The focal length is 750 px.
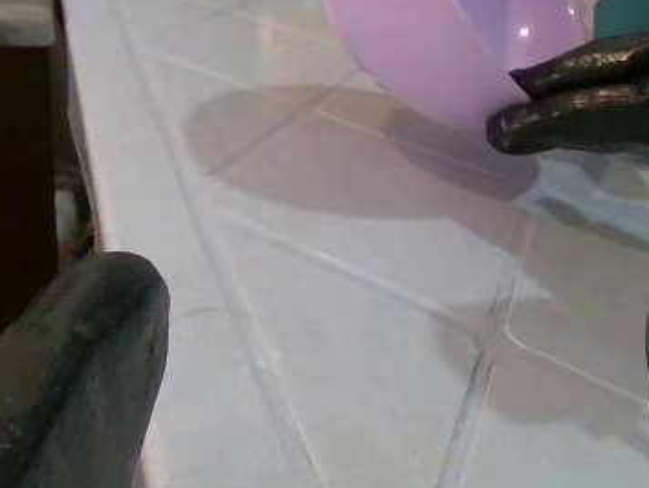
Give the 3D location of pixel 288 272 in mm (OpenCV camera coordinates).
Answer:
(-10, 9, 222)

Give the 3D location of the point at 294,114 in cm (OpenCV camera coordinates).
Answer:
(-1.3, -5.5, 32.3)

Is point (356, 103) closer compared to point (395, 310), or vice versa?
point (395, 310)

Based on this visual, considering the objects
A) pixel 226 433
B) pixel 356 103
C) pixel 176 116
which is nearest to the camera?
pixel 226 433

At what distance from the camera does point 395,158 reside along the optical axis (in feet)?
0.992

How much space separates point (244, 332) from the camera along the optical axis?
7.69 inches

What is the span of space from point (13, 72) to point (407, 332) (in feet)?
0.939

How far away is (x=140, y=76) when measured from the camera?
0.338 m

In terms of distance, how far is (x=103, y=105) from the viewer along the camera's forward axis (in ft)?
0.995

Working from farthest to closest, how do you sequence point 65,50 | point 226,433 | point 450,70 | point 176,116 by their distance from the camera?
point 65,50 > point 176,116 > point 450,70 > point 226,433

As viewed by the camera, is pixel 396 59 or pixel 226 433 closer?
pixel 226 433

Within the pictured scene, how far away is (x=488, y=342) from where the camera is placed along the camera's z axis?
20.8cm

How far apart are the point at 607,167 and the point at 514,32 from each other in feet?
0.244

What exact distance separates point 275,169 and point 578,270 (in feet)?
0.372

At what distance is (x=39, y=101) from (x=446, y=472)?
1.076ft

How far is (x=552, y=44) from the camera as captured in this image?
325 millimetres

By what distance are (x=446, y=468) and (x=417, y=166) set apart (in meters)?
0.158

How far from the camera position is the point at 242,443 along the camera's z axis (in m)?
0.163

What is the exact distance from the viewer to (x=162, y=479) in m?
0.151

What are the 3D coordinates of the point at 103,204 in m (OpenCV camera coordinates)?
(-0.070, -0.012, 0.239)

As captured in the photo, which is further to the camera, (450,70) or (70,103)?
(70,103)

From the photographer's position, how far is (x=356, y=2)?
0.806 feet

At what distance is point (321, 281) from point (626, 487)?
0.099 meters
